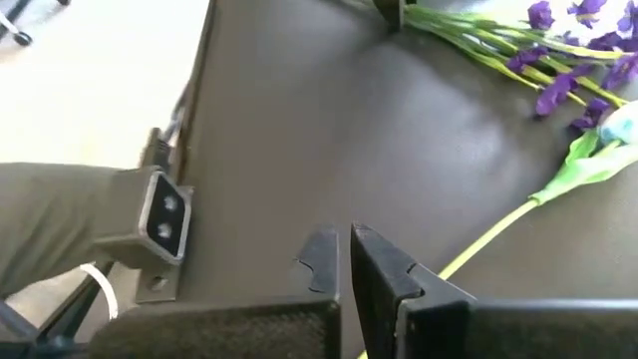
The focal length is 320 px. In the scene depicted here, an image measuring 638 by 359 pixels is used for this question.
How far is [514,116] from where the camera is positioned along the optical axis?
27.6 centimetres

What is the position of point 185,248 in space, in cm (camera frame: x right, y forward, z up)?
(-9.1, 21.0, -4.4)

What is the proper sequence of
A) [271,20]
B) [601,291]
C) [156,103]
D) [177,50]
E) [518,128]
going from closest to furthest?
1. [601,291]
2. [518,128]
3. [271,20]
4. [156,103]
5. [177,50]

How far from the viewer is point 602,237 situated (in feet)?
0.71

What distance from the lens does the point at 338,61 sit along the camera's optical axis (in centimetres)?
31.4

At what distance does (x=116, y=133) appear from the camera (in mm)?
1364

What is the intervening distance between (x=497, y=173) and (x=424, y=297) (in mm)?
215

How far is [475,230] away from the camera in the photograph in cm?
21.8

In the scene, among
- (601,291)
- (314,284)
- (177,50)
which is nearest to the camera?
(314,284)

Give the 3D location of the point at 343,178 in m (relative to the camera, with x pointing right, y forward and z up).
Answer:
(0.013, 0.240, 0.002)

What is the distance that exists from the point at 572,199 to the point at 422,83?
0.499 ft

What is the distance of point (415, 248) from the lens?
21.1 centimetres

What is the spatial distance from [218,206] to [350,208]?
0.09 metres

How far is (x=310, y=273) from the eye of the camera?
7.2 centimetres

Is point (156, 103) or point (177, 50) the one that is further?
point (177, 50)

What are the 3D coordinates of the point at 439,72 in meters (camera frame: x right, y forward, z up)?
(0.107, 0.306, 0.103)

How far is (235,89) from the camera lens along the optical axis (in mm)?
291

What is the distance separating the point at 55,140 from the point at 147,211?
1.59 meters

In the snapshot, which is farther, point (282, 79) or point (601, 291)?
point (282, 79)

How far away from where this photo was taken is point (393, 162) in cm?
24.9

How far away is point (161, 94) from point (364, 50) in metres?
1.43

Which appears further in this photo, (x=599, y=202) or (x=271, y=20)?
(x=271, y=20)

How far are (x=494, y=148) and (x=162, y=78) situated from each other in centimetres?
164.7
